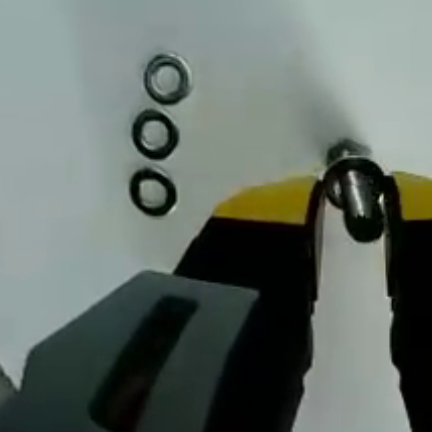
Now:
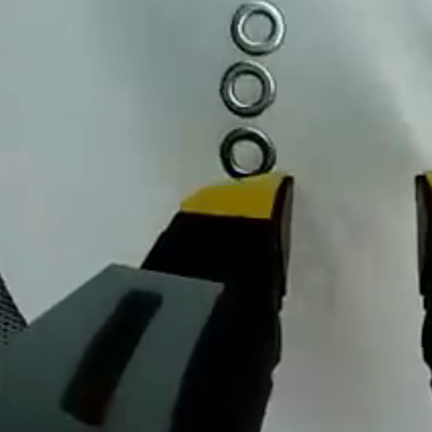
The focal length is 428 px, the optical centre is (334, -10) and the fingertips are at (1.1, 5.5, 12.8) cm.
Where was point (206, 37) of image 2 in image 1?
[124, 81]
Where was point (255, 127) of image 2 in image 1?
[160, 168]
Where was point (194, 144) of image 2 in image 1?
[107, 179]
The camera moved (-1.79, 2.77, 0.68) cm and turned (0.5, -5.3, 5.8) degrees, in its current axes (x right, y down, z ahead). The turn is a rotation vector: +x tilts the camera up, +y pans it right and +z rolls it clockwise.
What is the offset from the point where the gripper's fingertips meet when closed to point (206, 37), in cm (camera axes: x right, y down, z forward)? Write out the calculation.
Same point in image 1: (124, 81)
Lens distortion: too large to triangulate
Depth ≈ 15.0 cm
Right of the camera = (x − centre x) × depth / focal length = (206 − 334) × 15.0 / 428 = -4.5 cm
Down from the camera = (y − centre y) × depth / focal length = (37 − (-10)) × 15.0 / 428 = 1.6 cm
Offset = (right, down, depth) − fingertips = (-4.5, 1.6, 15.0) − (1.1, 5.5, 12.8) = (-5.6, -3.9, 2.2) cm
Would the fingertips close on that exact spot? no
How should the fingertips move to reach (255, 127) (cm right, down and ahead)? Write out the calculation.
Same point in image 1: (160, 168)
Lens distortion: too large to triangulate
Depth ≈ 14.0 cm
Right of the camera ≈ -2.7 cm
Down from the camera ≈ 4.7 cm
Offset = (right, down, depth) − fingertips = (-2.7, 4.7, 14.0) − (1.1, 5.5, 12.8) = (-3.8, -0.8, 1.2) cm
Would the fingertips close on that exact spot? maybe
